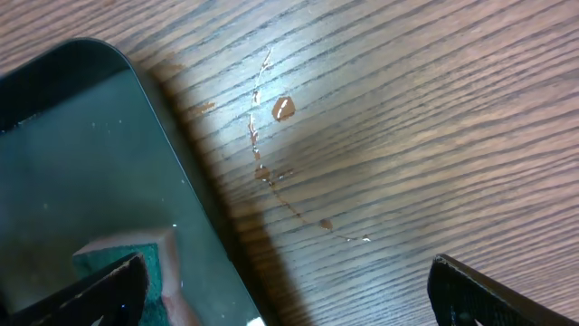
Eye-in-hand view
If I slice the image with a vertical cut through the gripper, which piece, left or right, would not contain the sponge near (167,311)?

Right.

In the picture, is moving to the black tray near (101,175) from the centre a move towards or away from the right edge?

Away from.

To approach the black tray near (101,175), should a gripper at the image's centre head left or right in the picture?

Left.

